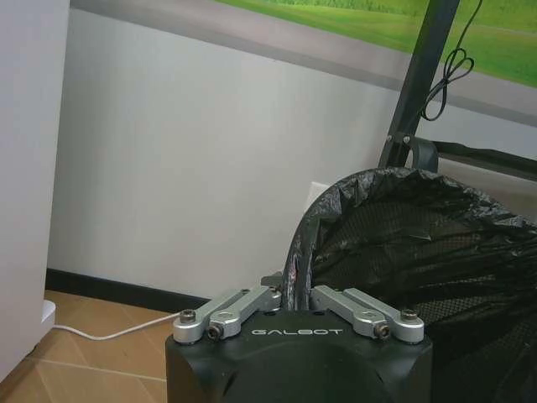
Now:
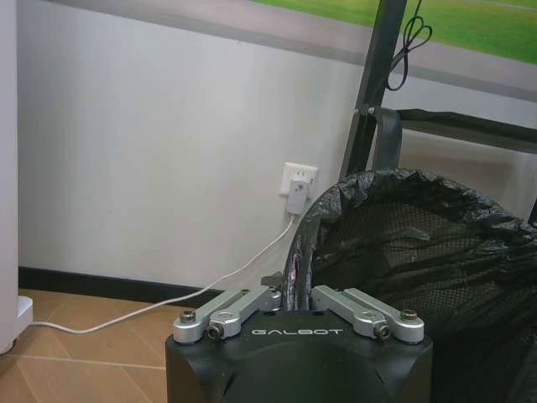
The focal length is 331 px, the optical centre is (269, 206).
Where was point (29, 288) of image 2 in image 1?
[53, 289]
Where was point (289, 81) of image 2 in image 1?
[321, 102]
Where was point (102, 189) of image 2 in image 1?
[129, 197]
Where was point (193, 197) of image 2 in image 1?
[217, 211]
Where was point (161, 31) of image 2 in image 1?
[199, 47]
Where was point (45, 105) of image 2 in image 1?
[81, 113]
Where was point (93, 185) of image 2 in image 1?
[121, 192]
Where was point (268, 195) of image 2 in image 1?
[293, 214]
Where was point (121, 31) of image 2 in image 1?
[160, 45]
